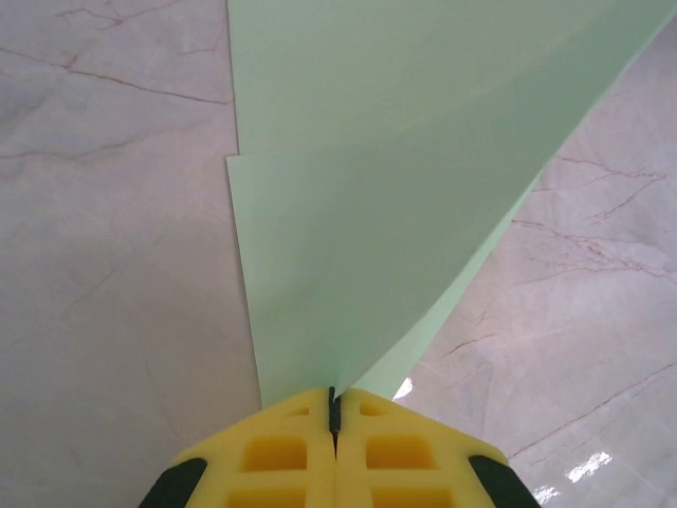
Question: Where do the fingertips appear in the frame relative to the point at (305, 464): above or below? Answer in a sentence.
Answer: The fingertips appear above the point at (305, 464) in the frame.

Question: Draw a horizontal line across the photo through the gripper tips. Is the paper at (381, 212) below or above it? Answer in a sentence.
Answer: The paper at (381, 212) appears above the gripper tips in the photo.

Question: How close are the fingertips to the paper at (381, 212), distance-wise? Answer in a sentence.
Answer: The paper at (381, 212) lies roughly 50 millimeters from the fingertips.

